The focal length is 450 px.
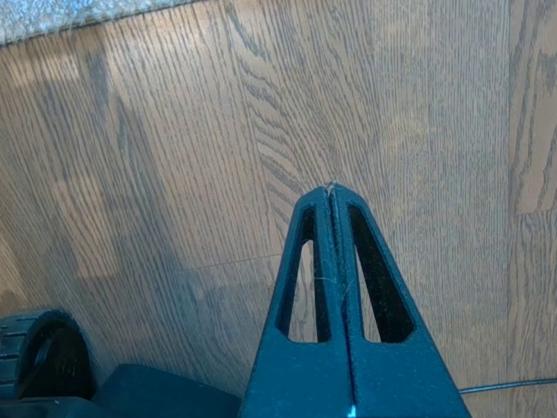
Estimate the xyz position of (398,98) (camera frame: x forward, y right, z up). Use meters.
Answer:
(0.433, 0.117, 0.106)

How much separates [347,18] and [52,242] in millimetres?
401

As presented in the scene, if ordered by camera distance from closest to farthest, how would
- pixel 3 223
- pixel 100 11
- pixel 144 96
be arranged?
pixel 100 11 → pixel 144 96 → pixel 3 223

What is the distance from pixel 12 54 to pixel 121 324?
321 mm

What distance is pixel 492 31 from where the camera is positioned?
405 millimetres

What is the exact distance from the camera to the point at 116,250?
51.9 centimetres

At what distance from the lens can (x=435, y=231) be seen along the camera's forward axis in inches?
19.02

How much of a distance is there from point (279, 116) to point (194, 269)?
7.98 inches

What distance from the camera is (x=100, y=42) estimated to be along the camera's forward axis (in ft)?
1.413

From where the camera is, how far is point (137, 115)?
45.6 centimetres

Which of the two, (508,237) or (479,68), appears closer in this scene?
(479,68)

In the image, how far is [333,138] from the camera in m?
0.452

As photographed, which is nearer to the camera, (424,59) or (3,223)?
(424,59)

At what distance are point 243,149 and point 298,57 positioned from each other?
0.349 feet

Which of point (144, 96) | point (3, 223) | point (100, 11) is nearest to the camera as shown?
point (100, 11)

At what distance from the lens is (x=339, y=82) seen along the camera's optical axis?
43.1 centimetres

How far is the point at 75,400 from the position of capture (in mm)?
383

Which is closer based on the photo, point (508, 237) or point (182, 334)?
point (508, 237)

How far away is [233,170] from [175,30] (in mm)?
143

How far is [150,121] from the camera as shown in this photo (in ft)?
1.503

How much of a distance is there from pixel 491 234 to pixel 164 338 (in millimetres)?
409

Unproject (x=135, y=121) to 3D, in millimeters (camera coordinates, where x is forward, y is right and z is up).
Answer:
(459, -144, 87)

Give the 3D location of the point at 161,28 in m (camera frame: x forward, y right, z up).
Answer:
(0.422, -0.108, 0.167)
